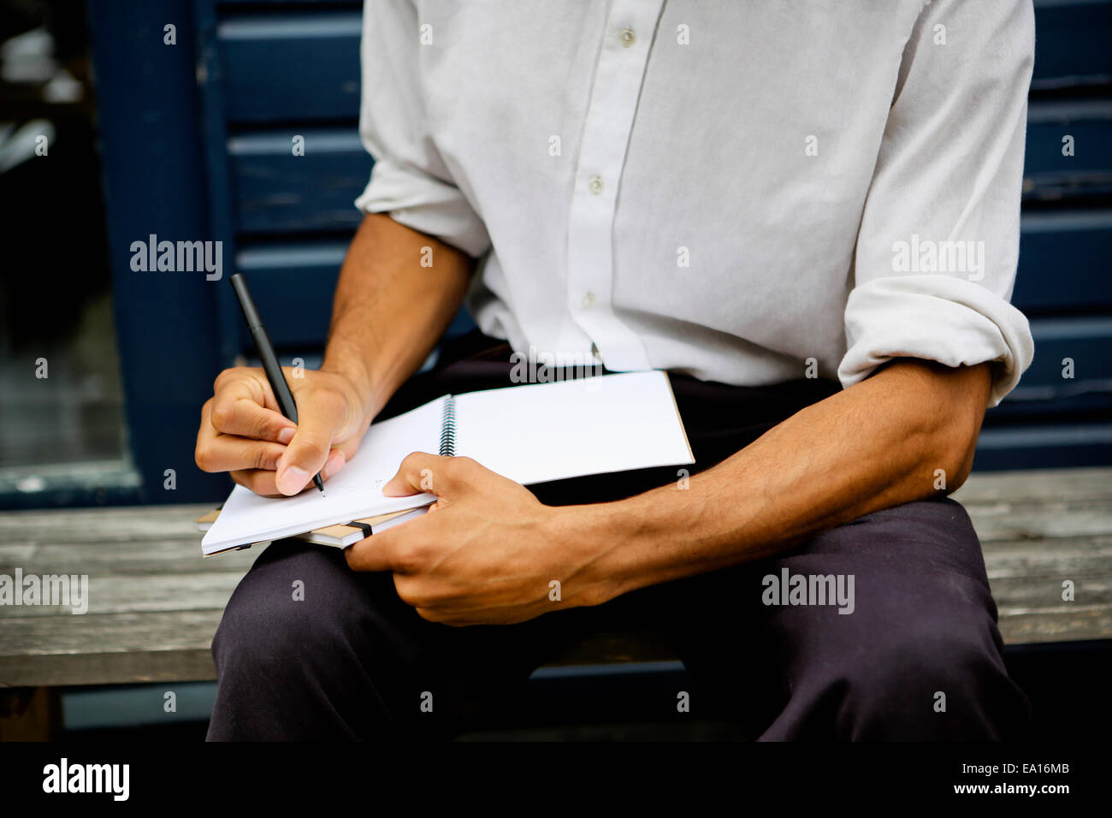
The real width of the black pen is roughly 0.009 m.
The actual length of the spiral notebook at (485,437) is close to 0.311 m.
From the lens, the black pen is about 0.932 m away.
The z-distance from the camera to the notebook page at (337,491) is 0.891 m.
